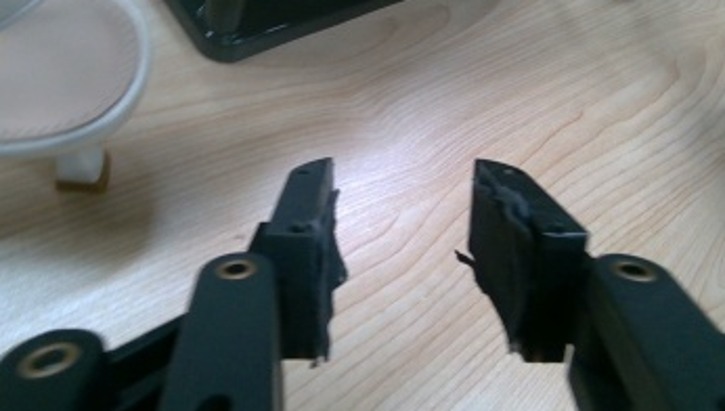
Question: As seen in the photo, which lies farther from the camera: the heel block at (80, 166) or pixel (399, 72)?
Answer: It's pixel (399, 72).

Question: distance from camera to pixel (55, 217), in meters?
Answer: The camera is 0.153 m from pixel (55, 217).

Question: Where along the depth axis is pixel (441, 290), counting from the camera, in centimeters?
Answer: It's roughly 19.9 cm from the lens.

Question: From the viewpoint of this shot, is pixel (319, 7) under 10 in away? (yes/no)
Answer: yes

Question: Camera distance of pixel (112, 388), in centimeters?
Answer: The depth is 6.2 cm.

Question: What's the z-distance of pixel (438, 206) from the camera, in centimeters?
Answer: The camera is 21.5 cm from pixel (438, 206).

